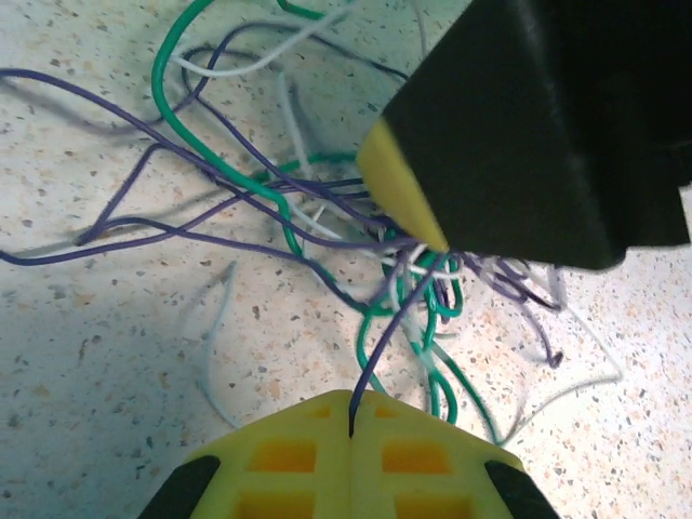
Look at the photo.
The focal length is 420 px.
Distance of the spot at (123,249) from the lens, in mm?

approx. 122 mm

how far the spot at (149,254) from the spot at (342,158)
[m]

approx. 0.077 m

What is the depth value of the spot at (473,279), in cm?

approx. 17.3 cm

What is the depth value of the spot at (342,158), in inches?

approx. 6.3 in

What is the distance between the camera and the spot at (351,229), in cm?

approx. 15.5 cm

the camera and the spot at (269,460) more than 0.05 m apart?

yes

